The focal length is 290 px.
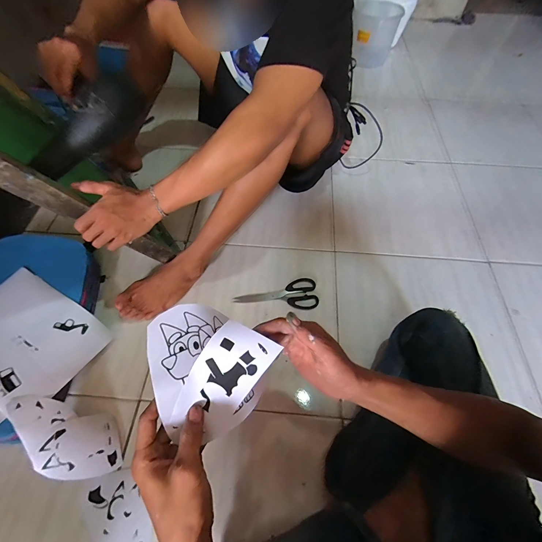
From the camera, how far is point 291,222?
0.781 metres

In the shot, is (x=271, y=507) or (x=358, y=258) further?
(x=358, y=258)

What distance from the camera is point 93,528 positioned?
47.4cm

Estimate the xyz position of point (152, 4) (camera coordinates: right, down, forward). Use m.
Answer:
(-0.281, -0.633, 0.689)

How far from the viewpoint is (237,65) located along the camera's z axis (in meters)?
0.670

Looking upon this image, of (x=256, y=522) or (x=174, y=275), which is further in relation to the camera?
(x=174, y=275)

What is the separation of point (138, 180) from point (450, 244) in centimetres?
96.5

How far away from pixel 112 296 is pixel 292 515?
579mm

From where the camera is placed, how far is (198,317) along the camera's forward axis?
0.358m

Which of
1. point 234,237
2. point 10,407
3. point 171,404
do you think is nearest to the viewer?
point 171,404

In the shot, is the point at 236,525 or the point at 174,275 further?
the point at 174,275

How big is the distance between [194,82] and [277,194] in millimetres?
652

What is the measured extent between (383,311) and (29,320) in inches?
30.06

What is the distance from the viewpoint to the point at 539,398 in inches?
22.52

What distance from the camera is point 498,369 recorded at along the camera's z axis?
612mm

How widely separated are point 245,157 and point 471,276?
2.050 ft

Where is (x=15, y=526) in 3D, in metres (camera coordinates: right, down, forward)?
(-0.420, 0.419, 0.476)

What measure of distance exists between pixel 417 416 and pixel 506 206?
803 mm

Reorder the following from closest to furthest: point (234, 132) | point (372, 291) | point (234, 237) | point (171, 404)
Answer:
point (171, 404) < point (234, 132) < point (372, 291) < point (234, 237)

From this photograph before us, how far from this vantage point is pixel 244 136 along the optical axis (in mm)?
446

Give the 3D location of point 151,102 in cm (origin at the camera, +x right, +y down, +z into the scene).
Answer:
(-34.0, -48.1, 82.7)

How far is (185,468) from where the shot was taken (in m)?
0.277

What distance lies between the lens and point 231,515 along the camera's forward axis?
47.7 centimetres
